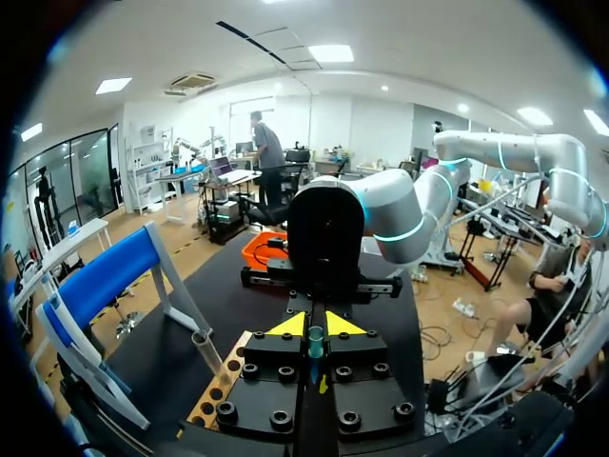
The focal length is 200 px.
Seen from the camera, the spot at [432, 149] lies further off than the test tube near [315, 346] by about 13.6 ft.
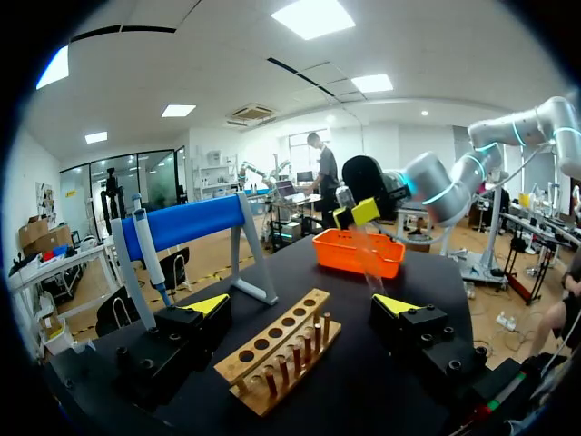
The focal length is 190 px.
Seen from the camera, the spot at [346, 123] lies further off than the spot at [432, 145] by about 3.0 ft.
